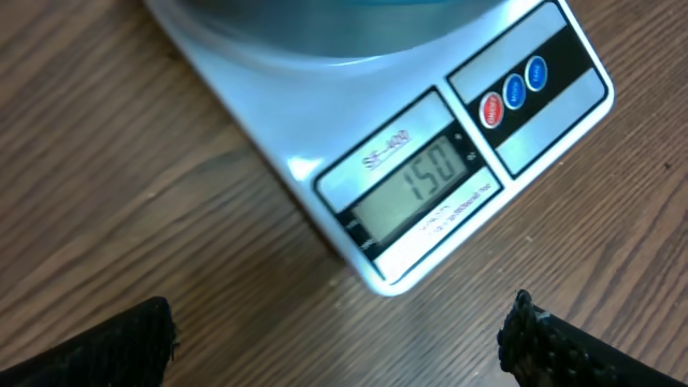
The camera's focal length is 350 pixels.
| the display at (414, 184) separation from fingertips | 7.1 centimetres |
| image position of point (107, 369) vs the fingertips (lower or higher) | lower |
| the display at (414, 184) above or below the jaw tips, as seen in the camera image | above |
